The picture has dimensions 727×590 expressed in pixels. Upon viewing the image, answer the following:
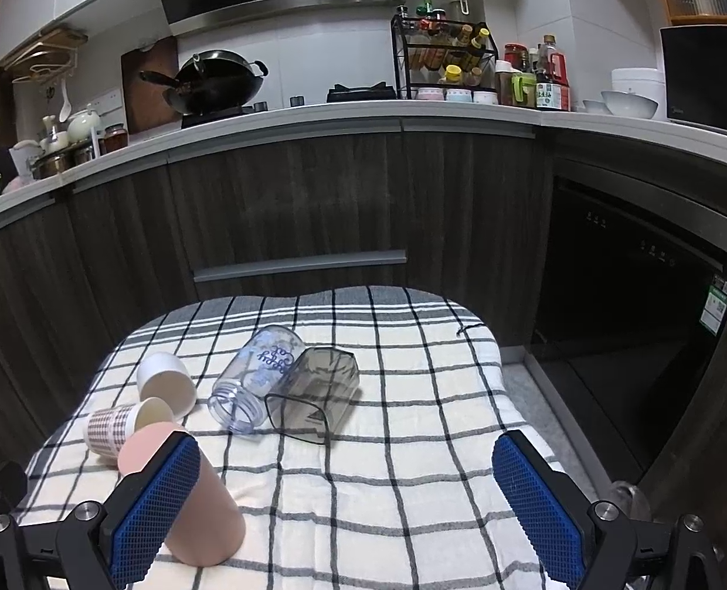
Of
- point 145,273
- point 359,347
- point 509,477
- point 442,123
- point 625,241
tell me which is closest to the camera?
point 509,477

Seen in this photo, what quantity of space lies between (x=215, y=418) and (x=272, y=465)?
0.284ft

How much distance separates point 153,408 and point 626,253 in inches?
32.30

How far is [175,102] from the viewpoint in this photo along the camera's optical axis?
2.997 ft

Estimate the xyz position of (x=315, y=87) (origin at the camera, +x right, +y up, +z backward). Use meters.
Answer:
(-0.176, 0.816, -1.236)

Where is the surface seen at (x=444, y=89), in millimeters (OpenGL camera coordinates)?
(272, 687, -1039)

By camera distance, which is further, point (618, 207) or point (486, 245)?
point (486, 245)

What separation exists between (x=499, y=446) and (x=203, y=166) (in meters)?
0.92

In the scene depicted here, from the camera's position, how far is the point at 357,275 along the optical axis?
3.194 ft

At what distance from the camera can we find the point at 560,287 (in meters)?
0.87

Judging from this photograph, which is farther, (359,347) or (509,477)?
(359,347)

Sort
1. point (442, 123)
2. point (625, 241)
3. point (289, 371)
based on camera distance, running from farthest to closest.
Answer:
point (442, 123)
point (625, 241)
point (289, 371)

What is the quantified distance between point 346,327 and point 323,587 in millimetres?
371

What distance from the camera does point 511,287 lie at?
101.3 centimetres

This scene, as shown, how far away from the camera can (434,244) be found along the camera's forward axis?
950mm

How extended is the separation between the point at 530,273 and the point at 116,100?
5.673 feet

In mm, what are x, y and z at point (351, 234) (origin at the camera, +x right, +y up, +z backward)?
(-30, 158, -925)

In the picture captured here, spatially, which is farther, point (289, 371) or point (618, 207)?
point (618, 207)

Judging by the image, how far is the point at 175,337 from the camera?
52.5 cm

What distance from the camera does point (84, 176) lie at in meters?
0.75

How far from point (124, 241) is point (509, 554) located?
1.10 m

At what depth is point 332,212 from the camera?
35.32 inches

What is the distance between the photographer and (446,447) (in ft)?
1.04
